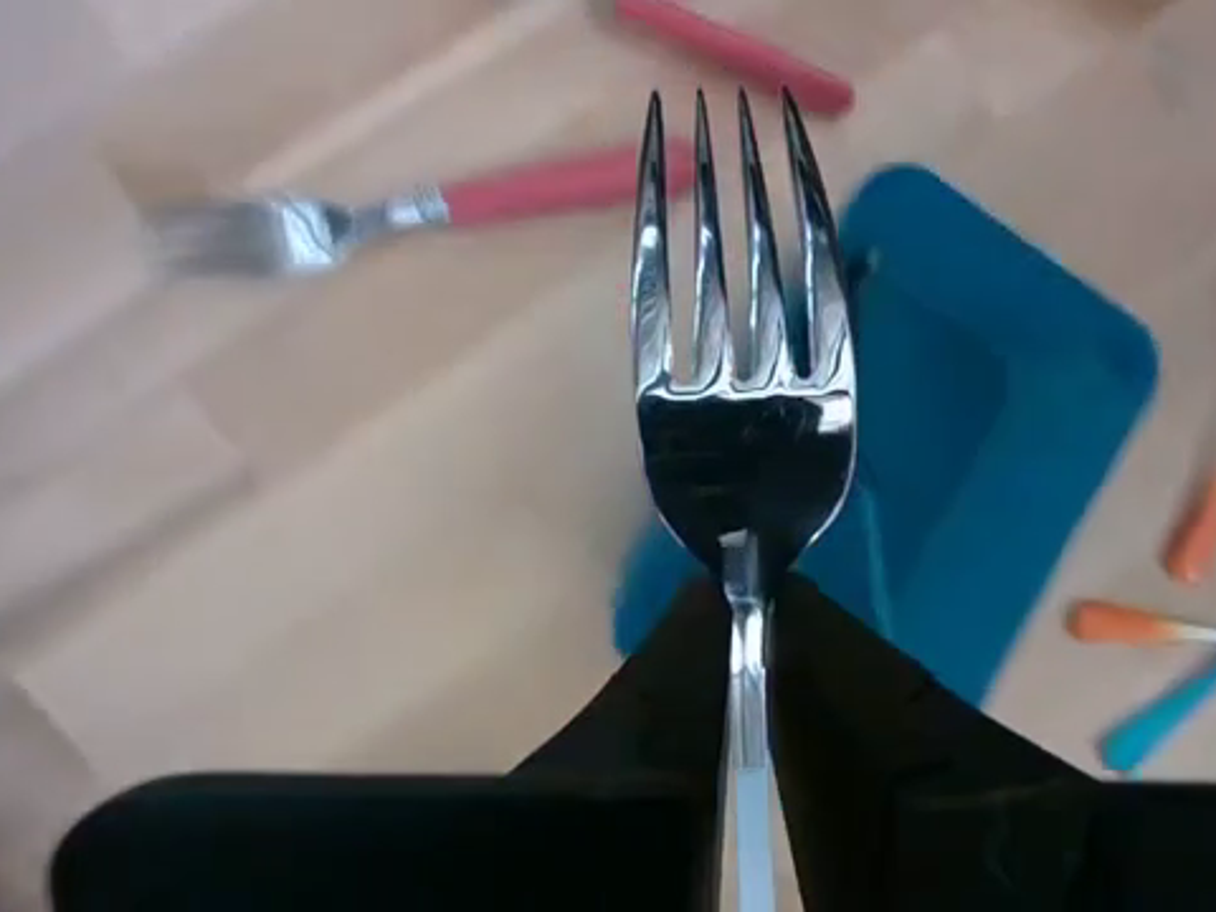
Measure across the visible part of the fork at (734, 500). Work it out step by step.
True size ≈ 2.3 cm
Edge pixels: (657, 505), (844, 494)
Size in pixels = sqrt((844 - 657)^2 + (505 - 494)^2) = 187 px
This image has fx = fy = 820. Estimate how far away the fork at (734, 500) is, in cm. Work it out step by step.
Depth = focal length * true size / size in pixels = 820 * 2.3 / 187 = 10.1 cm
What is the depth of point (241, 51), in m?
0.28
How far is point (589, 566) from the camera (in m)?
0.32
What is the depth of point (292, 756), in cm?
29.9
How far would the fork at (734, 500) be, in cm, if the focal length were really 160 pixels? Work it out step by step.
Depth = focal length * true size / size in pixels = 160 * 2.3 / 187 = 2.0 cm
